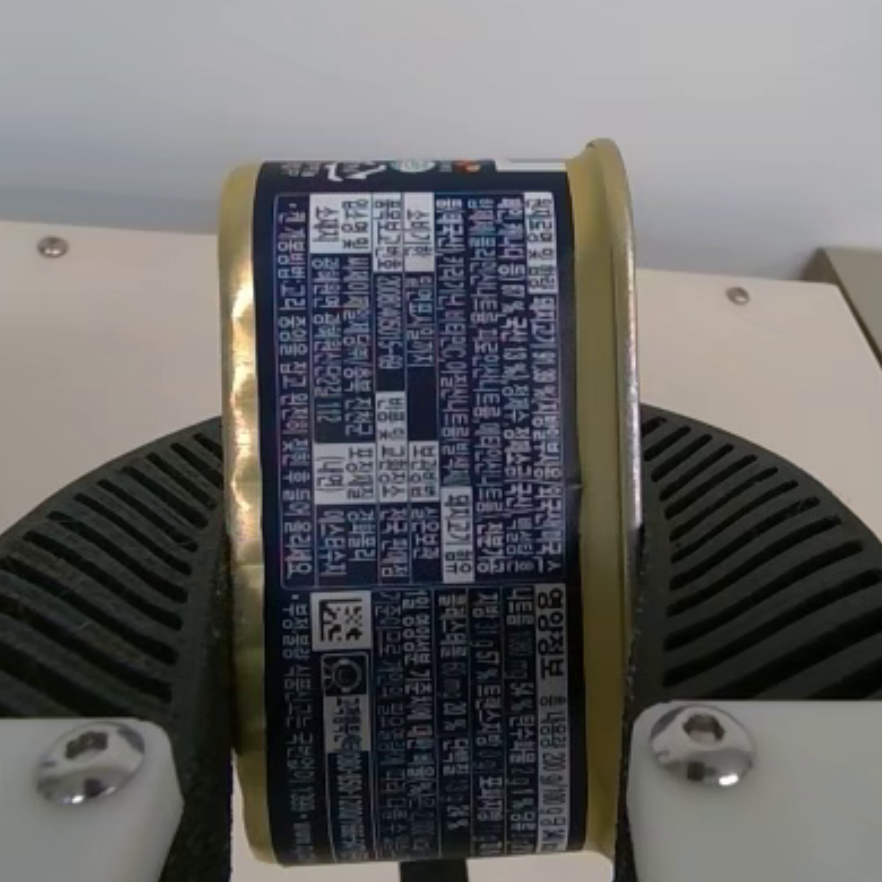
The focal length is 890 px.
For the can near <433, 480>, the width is 4.4cm.
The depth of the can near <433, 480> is 9.3cm.
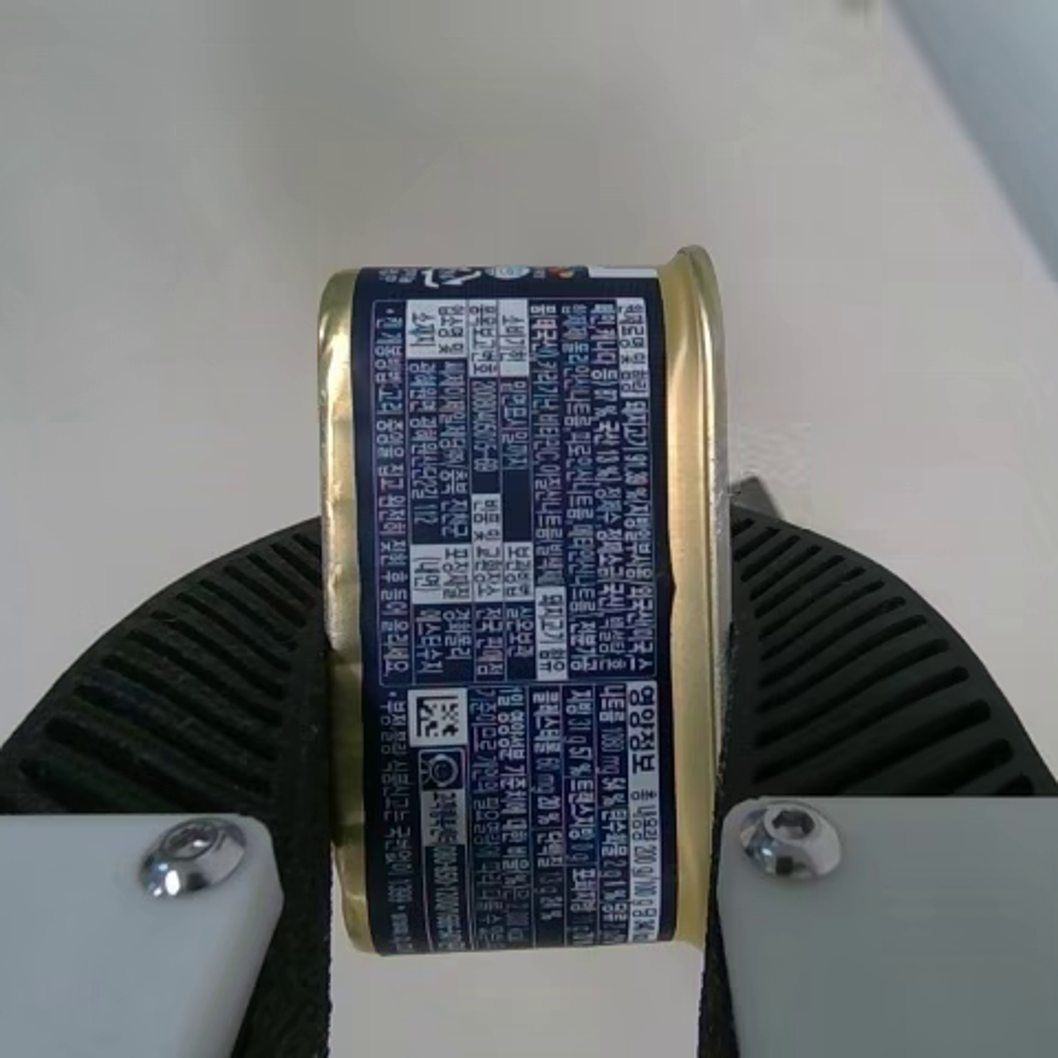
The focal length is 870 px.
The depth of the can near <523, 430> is 9.4cm.
